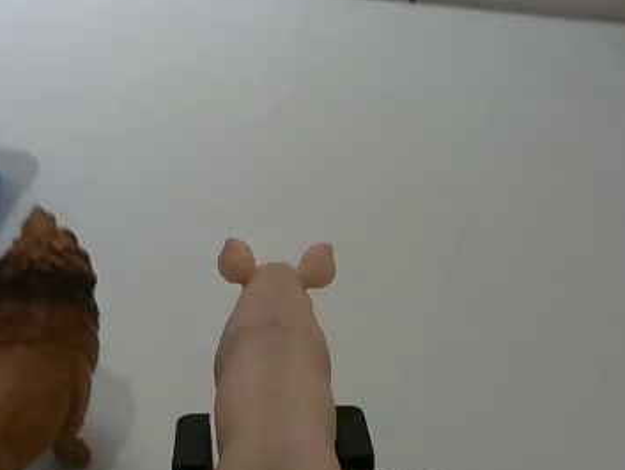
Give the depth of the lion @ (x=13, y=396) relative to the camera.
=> roughly 16.5 centimetres
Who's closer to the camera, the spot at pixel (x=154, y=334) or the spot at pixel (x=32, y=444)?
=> the spot at pixel (x=32, y=444)
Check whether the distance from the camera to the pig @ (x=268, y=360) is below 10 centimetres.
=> no
